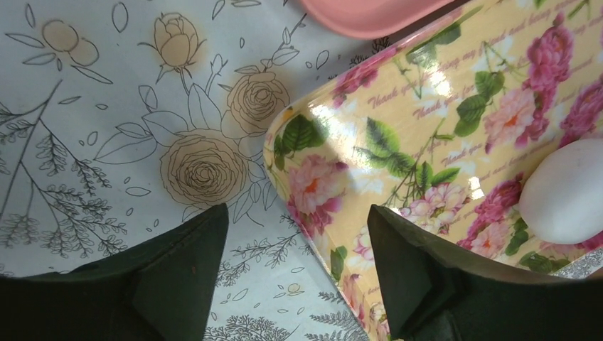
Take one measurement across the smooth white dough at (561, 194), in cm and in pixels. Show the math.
Actual size ~ 5.8 cm
Edge pixels: (561, 148), (561, 244)
Apparent size = 244 - 148 = 96 px
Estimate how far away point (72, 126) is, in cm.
12.0
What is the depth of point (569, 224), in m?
0.17
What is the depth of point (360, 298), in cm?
19.6
